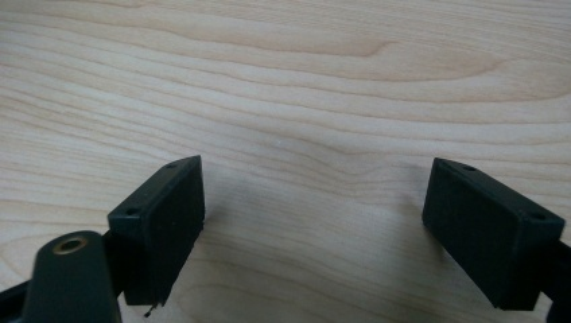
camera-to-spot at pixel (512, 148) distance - 11.5 cm.
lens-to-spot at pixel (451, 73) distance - 13.3 cm.
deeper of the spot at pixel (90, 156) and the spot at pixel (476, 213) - The spot at pixel (90, 156).
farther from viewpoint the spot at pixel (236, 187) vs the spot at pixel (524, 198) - The spot at pixel (236, 187).
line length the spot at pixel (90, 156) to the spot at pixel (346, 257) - 10.7 cm.
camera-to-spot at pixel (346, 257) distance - 9.9 cm.
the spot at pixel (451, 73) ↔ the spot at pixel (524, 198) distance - 8.6 cm.
